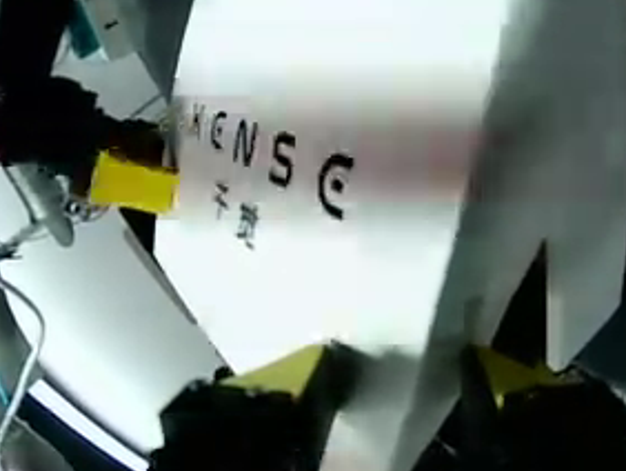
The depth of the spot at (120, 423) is 3.4 m.
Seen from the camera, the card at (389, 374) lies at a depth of 0.1 m.
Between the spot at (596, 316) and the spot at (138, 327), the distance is 3.6 m.
